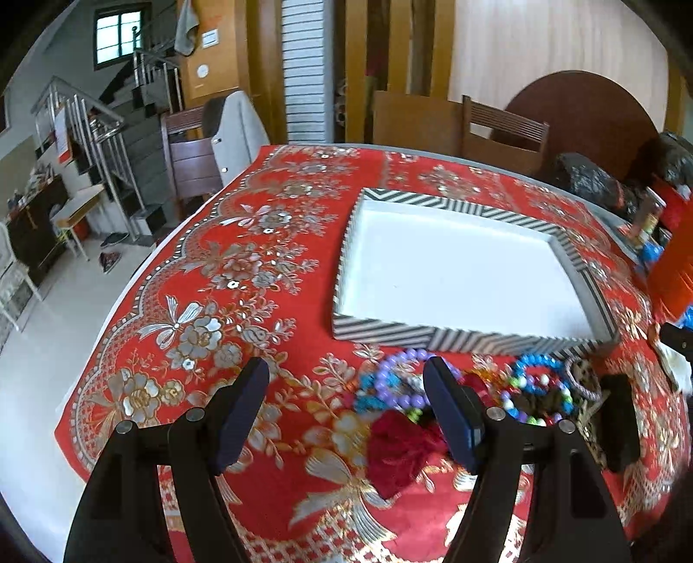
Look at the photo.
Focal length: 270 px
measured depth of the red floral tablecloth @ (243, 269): 0.293 meters.
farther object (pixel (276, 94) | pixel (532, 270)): Pixel (276, 94).
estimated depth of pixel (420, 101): 0.815 meters.
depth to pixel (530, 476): 0.135 meters.
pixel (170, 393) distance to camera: 0.185 meters.
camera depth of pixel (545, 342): 0.186 meters.
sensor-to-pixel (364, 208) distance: 0.364 meters.
